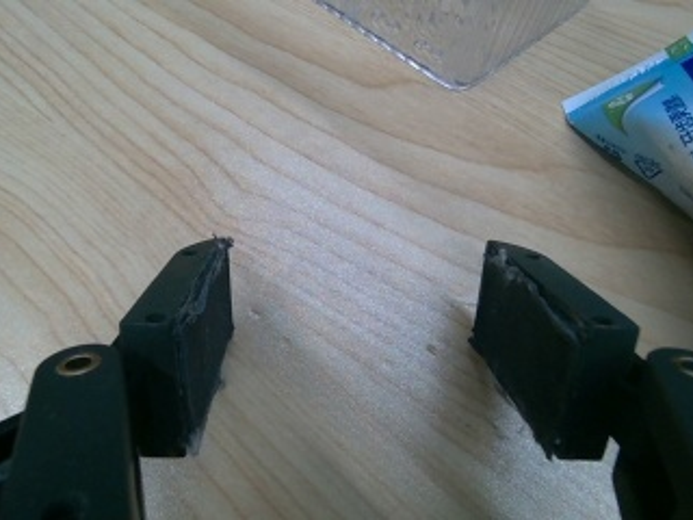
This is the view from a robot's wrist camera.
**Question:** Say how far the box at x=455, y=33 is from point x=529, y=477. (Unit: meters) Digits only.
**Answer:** 0.11

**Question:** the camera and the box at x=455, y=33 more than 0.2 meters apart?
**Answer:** no

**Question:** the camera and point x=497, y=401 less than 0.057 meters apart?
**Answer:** no

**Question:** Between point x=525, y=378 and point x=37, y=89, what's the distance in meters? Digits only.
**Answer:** 0.16

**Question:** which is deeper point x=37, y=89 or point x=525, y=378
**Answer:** point x=37, y=89

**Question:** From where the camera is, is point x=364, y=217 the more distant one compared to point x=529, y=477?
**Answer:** yes

